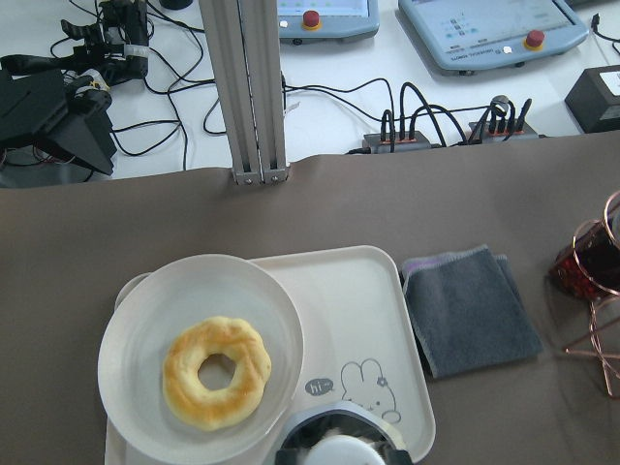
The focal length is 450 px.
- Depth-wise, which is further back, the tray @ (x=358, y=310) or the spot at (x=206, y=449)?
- the tray @ (x=358, y=310)
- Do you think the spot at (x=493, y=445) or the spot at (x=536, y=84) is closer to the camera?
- the spot at (x=493, y=445)
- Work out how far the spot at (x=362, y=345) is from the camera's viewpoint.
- about 0.468 m
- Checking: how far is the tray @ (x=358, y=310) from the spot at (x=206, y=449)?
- about 0.201 m
